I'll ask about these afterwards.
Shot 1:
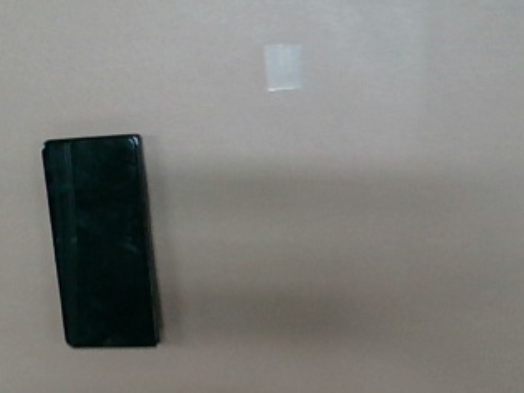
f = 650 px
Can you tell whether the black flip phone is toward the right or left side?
Left
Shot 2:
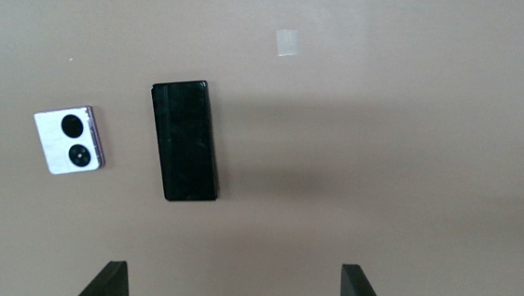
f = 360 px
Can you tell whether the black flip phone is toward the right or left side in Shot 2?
Left
